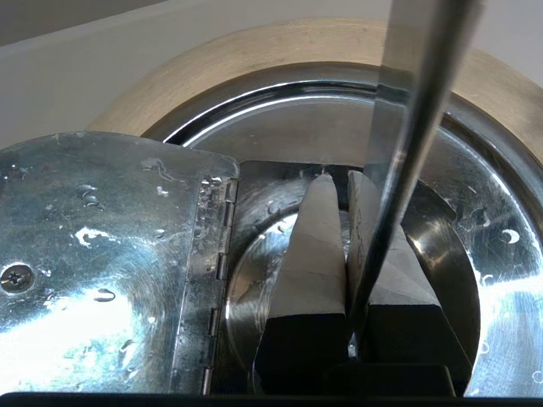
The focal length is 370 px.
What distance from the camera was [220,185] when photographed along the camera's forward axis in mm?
184

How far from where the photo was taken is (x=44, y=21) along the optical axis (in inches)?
9.48

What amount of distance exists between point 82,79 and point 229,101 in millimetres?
102

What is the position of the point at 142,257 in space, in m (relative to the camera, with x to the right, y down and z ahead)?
(-0.057, 0.024, 0.170)

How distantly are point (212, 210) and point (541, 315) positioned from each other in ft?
0.508

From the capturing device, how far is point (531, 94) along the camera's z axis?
0.560ft

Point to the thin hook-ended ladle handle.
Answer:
(421, 113)

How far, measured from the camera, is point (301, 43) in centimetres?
20.1

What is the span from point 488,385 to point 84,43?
289 millimetres

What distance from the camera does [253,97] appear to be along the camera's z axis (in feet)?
0.647

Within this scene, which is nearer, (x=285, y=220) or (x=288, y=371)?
(x=288, y=371)

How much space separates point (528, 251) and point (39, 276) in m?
0.211

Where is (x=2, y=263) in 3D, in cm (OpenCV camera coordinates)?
(-10.9, 2.5, 15.9)

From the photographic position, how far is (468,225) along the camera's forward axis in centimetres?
16.3

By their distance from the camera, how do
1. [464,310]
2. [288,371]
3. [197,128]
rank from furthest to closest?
[197,128]
[464,310]
[288,371]

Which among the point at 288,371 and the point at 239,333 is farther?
the point at 239,333

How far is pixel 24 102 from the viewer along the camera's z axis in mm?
239

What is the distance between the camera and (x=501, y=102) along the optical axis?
0.562ft
